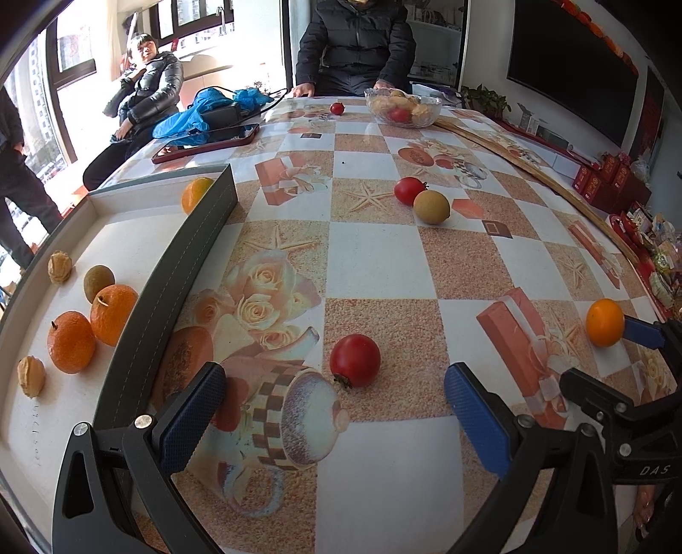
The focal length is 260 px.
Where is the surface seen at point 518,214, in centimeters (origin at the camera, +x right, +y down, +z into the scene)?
(17.8, -7.5, 20.1)

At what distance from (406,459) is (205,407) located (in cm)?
8.4

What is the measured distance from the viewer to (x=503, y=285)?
0.487 feet

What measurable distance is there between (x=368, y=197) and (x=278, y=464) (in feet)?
0.630

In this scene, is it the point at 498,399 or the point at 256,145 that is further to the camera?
the point at 256,145

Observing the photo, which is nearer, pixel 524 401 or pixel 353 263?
pixel 524 401

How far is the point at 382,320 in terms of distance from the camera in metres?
0.133

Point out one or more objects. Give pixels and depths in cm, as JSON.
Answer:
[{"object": "phone", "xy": [206, 142], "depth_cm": 28.9}, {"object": "white tray", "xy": [141, 222], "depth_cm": 18.8}, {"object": "small tomato", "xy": [336, 108], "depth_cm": 35.3}, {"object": "brown kiwi", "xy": [432, 206], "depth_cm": 16.7}, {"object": "red tomato", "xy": [355, 360], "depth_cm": 10.1}]

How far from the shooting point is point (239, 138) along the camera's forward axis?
284mm

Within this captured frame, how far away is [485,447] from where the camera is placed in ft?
0.211

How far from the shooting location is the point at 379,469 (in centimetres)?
8.9

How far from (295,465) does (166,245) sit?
0.172 m

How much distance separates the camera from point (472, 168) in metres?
0.251

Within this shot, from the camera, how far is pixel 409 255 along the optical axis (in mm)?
161

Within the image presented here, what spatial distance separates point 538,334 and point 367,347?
4.51 inches

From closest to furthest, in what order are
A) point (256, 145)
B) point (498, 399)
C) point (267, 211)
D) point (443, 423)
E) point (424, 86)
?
point (498, 399)
point (443, 423)
point (267, 211)
point (256, 145)
point (424, 86)

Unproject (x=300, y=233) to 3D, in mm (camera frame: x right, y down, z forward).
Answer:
(-23, -39, 172)

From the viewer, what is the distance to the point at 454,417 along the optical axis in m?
0.101
